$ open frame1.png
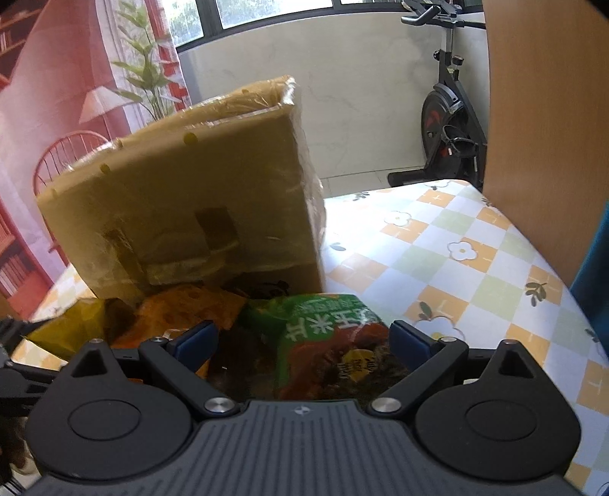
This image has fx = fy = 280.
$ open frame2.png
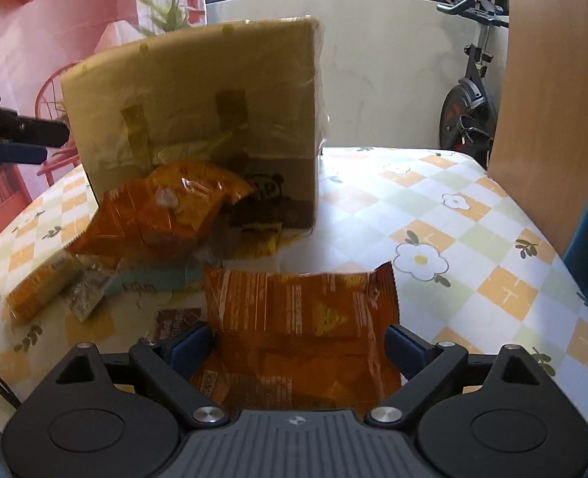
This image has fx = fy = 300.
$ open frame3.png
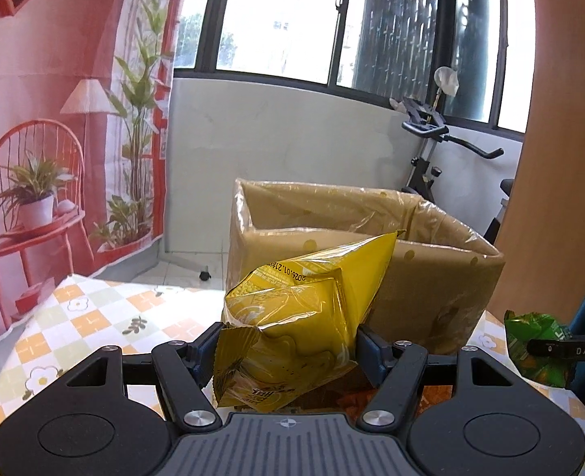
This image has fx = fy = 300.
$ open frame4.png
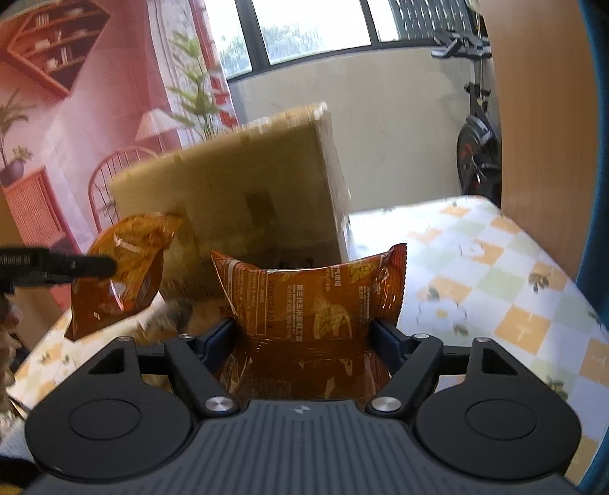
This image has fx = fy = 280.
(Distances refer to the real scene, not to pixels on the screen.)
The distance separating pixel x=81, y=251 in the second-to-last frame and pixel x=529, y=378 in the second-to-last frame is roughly 122.7 centimetres.
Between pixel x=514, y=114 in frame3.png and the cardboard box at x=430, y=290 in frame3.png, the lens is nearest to the cardboard box at x=430, y=290 in frame3.png.
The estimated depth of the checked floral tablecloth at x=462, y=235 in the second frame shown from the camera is 30.0 centimetres.
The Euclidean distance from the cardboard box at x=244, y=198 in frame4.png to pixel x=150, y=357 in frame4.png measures 23.1 centimetres.
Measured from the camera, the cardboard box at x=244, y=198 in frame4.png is 29.1 centimetres away.
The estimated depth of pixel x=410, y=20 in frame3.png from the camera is 152.8 centimetres.
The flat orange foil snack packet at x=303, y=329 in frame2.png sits 14.2 centimetres from the camera.
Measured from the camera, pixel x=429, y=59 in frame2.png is 127.5 centimetres away.
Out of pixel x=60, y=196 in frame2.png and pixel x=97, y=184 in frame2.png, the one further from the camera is pixel x=60, y=196 in frame2.png.
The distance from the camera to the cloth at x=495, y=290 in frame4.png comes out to 27.9 centimetres.
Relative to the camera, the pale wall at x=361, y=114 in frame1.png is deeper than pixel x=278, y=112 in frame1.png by 125.1 centimetres.
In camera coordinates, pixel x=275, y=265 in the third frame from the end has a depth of 27.8 centimetres.
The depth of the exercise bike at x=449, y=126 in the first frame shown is 80.6 centimetres.
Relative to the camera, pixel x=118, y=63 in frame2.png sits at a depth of 22.2 centimetres.
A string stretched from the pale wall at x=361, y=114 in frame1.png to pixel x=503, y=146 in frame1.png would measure 121.1 centimetres.
